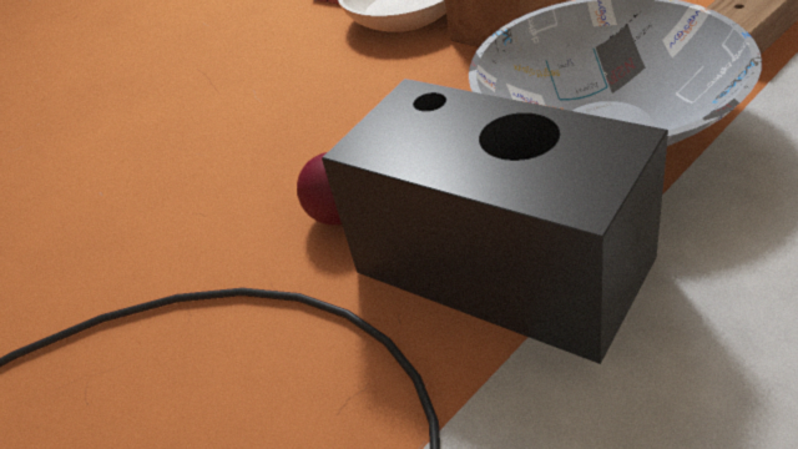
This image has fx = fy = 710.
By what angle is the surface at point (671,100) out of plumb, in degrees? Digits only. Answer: 50
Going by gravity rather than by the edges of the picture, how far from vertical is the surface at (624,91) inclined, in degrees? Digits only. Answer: 52
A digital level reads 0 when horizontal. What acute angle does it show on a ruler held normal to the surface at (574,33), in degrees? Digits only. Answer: 43
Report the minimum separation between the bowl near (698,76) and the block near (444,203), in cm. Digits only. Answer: 1.0
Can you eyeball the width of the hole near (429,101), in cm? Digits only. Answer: 1.4
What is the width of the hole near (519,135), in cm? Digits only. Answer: 3.0
